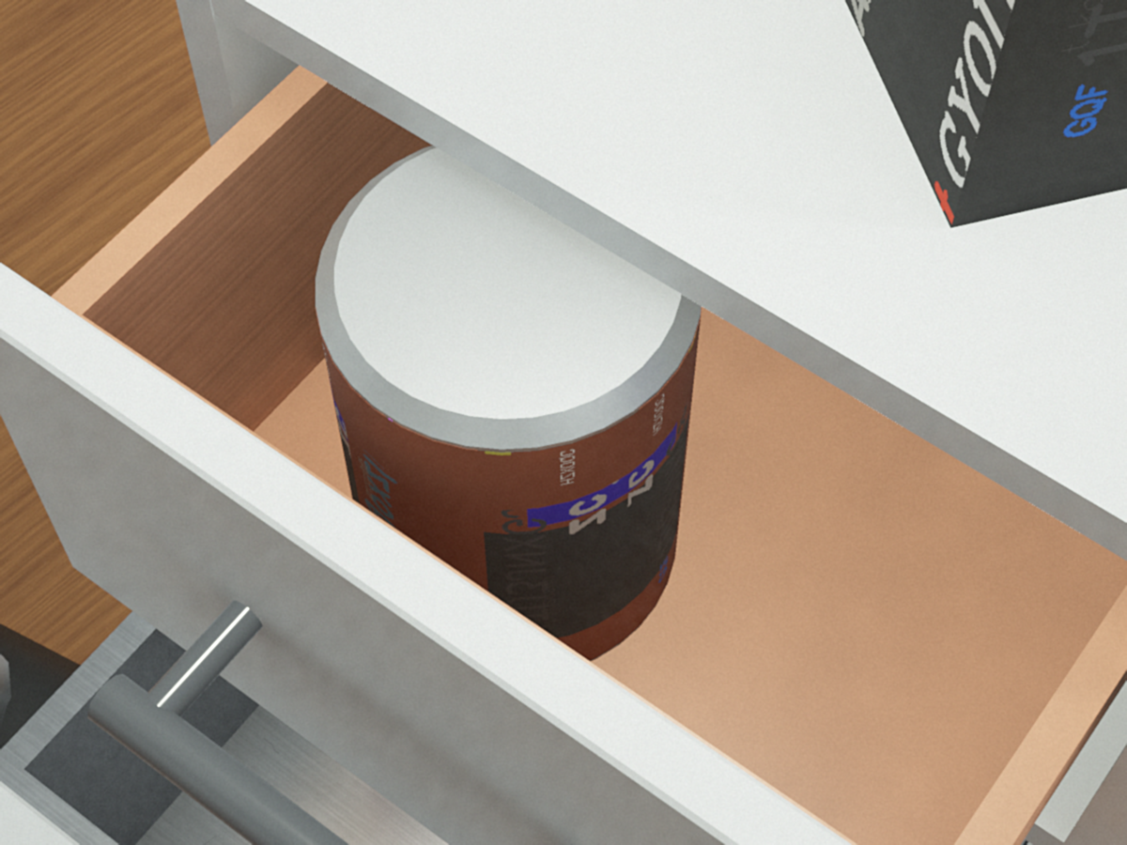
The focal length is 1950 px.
> Determine the additional camera distance of pixel (294, 349) over pixel (147, 530).
7.9 cm behind.
> Determine the additional camera distance of pixel (887, 652) over the can at (509, 395).
9.4 cm behind.
> Is pixel (750, 741) at a shallower depth than pixel (846, 279)?
No
